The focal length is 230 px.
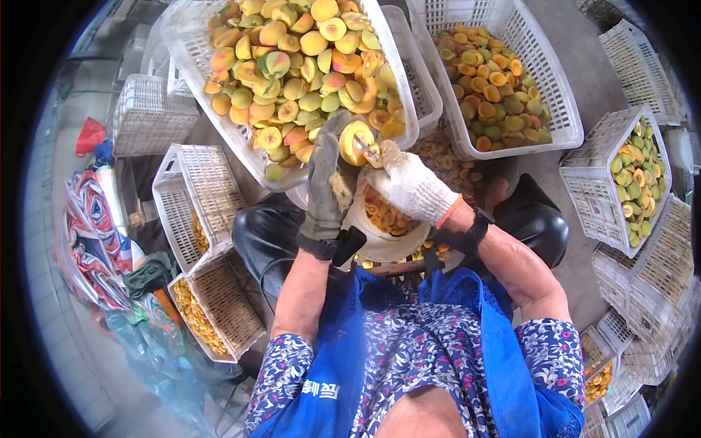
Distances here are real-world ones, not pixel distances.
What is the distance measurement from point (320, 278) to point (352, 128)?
0.220 m

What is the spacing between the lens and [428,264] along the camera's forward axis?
19.00 inches

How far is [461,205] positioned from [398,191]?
8.1 centimetres

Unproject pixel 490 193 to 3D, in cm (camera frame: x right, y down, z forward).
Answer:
(38.2, -10.1, 61.7)

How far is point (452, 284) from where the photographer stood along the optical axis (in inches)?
13.07

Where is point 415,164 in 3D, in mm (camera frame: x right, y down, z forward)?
(61, -77, 270)

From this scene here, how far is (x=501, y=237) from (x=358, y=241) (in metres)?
0.212

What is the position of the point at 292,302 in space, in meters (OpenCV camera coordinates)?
(-0.112, 0.115, 0.315)

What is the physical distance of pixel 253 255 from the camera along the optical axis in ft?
1.267

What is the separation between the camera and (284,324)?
0.314m

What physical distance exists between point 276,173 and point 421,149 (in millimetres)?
413

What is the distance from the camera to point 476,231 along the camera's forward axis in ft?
0.833

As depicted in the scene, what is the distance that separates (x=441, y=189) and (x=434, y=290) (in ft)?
0.663

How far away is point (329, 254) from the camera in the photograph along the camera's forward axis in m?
0.316

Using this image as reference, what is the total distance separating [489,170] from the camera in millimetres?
639

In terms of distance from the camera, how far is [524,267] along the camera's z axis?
234 mm

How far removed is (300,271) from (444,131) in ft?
1.908

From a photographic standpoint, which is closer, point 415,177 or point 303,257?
point 415,177

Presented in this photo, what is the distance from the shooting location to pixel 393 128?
0.386 metres
